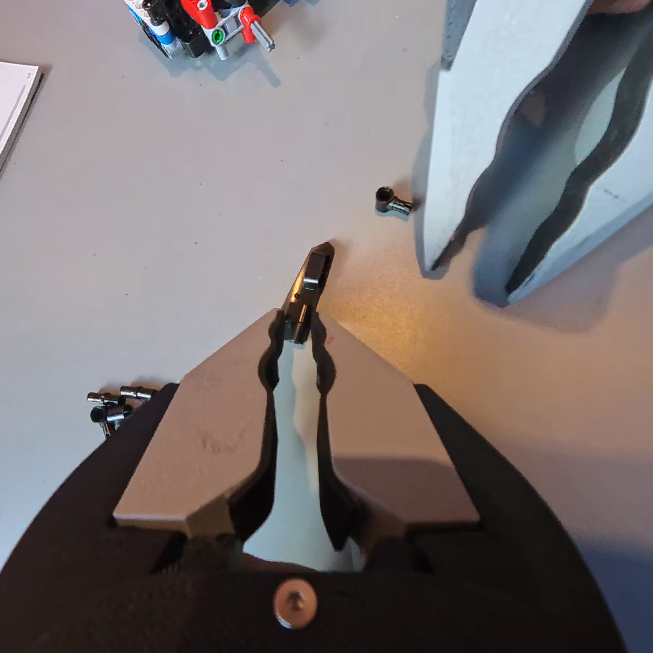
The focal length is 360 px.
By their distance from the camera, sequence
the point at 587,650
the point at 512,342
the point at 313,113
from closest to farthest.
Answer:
the point at 587,650, the point at 512,342, the point at 313,113

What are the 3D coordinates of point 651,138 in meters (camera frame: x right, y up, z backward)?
(0.083, 0.048, -0.105)

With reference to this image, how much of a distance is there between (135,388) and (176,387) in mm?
78

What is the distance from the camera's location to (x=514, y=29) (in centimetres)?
10.3

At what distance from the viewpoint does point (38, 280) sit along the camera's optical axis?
176 millimetres

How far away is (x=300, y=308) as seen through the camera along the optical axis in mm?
152

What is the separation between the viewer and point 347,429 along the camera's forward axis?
0.08 meters

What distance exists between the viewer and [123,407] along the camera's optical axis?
0.15 metres

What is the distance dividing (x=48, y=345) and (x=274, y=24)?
0.646 ft

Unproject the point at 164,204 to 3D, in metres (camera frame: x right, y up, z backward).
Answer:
(-0.080, 0.059, -0.178)

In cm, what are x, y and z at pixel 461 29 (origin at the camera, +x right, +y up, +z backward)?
(3.5, 7.9, -10.7)

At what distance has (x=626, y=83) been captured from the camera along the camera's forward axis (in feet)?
0.36

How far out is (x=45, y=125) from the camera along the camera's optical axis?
0.20 m

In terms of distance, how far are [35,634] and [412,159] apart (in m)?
0.18

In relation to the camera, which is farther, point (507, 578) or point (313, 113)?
point (313, 113)

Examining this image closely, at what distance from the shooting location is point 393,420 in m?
0.09

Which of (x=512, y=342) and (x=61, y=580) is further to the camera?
(x=512, y=342)

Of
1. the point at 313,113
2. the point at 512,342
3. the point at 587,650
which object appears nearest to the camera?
the point at 587,650

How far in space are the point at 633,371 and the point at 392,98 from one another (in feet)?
0.49

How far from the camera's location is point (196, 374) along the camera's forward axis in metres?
0.10

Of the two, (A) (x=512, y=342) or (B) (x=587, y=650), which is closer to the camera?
(B) (x=587, y=650)

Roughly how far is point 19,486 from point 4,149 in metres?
0.18

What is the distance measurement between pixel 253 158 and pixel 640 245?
0.16 meters
